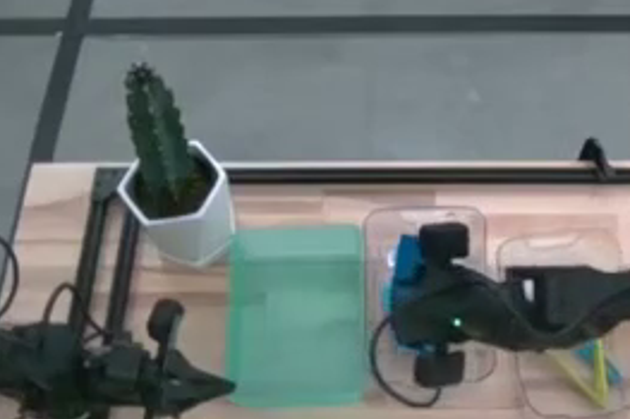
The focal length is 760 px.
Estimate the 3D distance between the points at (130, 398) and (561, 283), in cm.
47.6
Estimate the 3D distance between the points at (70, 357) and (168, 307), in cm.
11.9
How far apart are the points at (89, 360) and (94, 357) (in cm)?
0.6
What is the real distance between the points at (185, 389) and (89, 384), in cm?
10.5
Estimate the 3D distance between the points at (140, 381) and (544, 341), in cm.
44.2
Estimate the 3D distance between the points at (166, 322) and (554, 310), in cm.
43.4
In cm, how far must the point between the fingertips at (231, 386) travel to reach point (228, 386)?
0.5
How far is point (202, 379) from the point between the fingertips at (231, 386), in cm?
3.3
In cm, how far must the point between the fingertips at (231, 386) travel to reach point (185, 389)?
5.0
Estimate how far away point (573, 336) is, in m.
0.739
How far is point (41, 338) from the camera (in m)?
0.787
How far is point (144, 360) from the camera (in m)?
0.852
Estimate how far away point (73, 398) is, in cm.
85.6
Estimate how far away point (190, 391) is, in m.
0.852
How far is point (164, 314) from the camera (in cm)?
87.0
